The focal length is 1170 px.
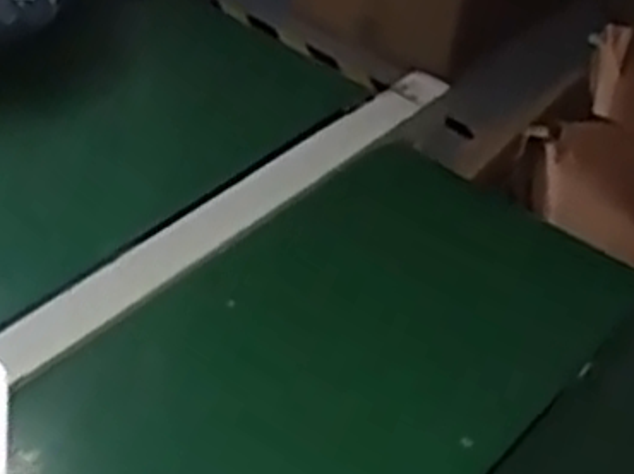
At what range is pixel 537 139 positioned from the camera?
1.019 metres

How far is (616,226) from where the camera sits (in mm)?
996

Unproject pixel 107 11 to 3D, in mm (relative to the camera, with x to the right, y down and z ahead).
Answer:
(-176, -189, 965)

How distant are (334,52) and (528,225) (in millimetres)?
1272

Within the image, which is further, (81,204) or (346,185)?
(81,204)

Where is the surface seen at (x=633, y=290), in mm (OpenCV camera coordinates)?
(223, 37, 837)

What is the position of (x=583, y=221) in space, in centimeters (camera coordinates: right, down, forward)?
(22.7, -1.4, 100.5)

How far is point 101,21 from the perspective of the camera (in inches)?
37.79

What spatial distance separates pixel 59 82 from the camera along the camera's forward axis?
38.38 inches

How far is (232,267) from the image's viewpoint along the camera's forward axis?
77.1 centimetres

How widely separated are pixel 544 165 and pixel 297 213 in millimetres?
319

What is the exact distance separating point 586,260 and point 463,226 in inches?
3.98

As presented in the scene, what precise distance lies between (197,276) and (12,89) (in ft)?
0.992

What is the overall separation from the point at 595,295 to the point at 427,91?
256mm

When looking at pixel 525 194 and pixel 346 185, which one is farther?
pixel 525 194

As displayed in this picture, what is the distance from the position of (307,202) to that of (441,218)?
9.9 centimetres

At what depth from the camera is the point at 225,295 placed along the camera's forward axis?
2.536 feet

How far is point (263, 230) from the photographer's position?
774 mm

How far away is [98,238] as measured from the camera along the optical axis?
1.074m

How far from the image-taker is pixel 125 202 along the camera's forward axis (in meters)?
1.063
